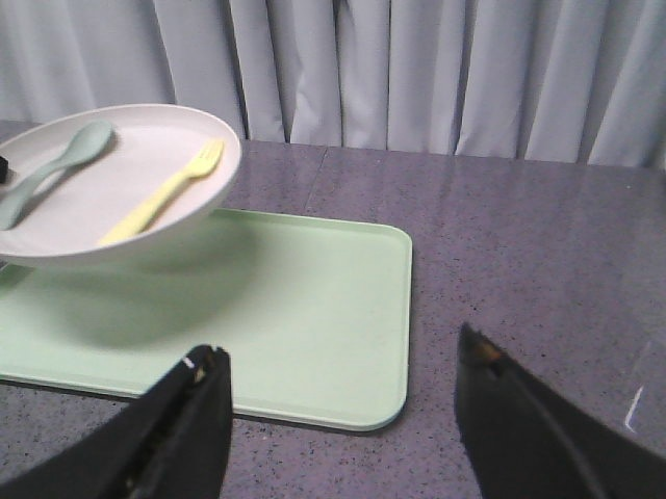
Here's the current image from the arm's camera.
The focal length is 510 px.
measured depth of point column 13, row 332: 425 mm
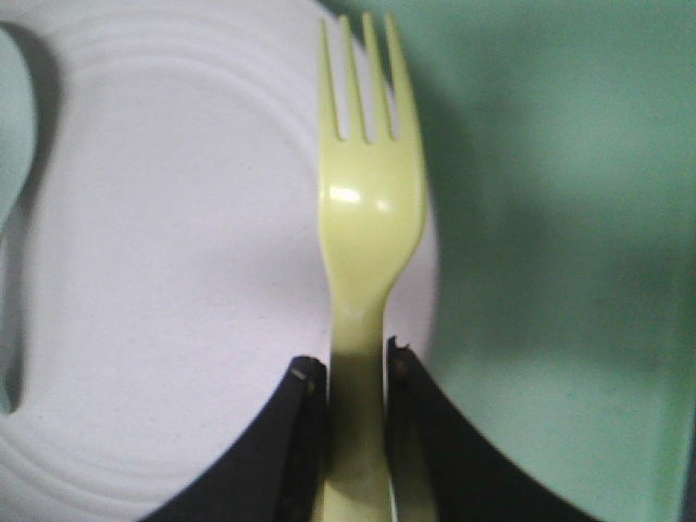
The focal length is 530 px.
measured depth of point column 272, row 334: 200 mm
